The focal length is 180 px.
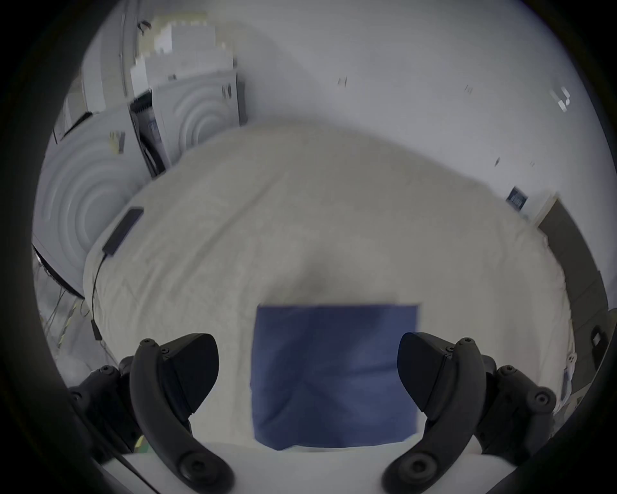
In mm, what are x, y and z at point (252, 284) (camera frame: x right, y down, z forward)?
(-92, 60, 284)

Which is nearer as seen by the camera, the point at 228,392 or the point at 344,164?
the point at 228,392

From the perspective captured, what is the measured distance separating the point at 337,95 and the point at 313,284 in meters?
0.990

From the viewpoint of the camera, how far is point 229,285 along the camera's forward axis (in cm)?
27.9

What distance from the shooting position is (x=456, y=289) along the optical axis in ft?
0.965

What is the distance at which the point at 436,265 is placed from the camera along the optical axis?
326 mm

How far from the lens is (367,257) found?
328mm

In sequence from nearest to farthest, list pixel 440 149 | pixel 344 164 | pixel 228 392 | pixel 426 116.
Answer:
pixel 228 392, pixel 344 164, pixel 426 116, pixel 440 149

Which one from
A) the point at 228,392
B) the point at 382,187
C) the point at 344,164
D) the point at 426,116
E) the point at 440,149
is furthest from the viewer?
the point at 440,149

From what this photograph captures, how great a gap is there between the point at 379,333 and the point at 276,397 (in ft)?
0.463

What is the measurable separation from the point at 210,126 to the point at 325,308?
3.409 ft

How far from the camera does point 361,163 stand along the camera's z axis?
1.841 ft

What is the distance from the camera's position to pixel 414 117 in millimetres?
678

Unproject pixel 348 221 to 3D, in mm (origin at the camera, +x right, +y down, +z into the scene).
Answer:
(83, -56, 380)

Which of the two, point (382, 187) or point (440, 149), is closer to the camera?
point (382, 187)

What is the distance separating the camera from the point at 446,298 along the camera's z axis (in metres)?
0.283

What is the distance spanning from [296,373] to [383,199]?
433 mm

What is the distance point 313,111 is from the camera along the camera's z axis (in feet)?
2.798

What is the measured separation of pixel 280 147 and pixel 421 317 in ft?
2.148

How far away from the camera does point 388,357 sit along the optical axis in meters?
0.177

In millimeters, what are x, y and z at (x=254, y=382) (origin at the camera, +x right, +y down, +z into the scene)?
(-63, 157, 168)

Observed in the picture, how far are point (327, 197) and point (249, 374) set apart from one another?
38.9 centimetres

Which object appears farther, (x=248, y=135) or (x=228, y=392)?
(x=248, y=135)
